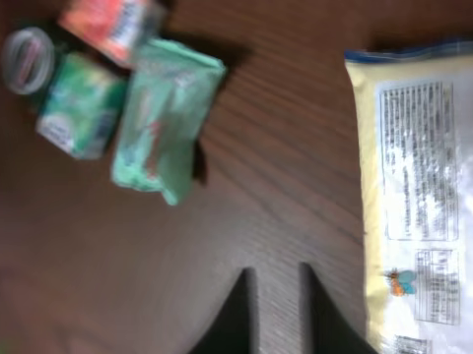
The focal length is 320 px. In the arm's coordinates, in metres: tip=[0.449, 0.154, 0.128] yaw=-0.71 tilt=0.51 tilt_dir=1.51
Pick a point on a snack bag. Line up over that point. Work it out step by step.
Snack bag: at (86, 99)
Where the gripper would land: (333, 221)
Gap right in the picture: about -0.193 m
Gap up in the picture: about 0.091 m
Picture right, in the arm's axes = (cos(yaw), sin(yaw)) = (cos(-0.71), sin(-0.71)) = (0.758, -0.652)
Picture up, in the arm's axes = (-sin(yaw), cos(yaw)) = (0.652, 0.758)
Move = gap right * picture right + gap up * picture up = -0.193 * (0.758, -0.652) + 0.091 * (0.652, 0.758) = (-0.087, 0.195) m
Goal = tip + move = (0.449, 0.154) + (-0.087, 0.195) = (0.362, 0.349) m
Distance to move = sqrt((-0.087)^2 + 0.195^2) = 0.214 m
Lined up before moving (within 0.02 m)? 0.214 >= 0.02, so no
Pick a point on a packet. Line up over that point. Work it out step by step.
Packet: at (177, 77)
Where the gripper would land: (333, 221)
Gap right in the picture: about -0.100 m
Gap up in the picture: about 0.098 m
Picture right, in the arm's axes = (cos(yaw), sin(yaw)) = (cos(-0.71), sin(-0.71)) = (0.758, -0.652)
Picture up, in the arm's axes = (-sin(yaw), cos(yaw)) = (0.652, 0.758)
Move = gap right * picture right + gap up * picture up = -0.100 * (0.758, -0.652) + 0.098 * (0.652, 0.758) = (-0.012, 0.139) m
Goal = tip + move = (0.449, 0.154) + (-0.012, 0.139) = (0.437, 0.293) m
Distance to move = sqrt((-0.012)^2 + 0.139^2) = 0.140 m
Lined up before moving (within 0.02 m)? 0.140 >= 0.02, so no
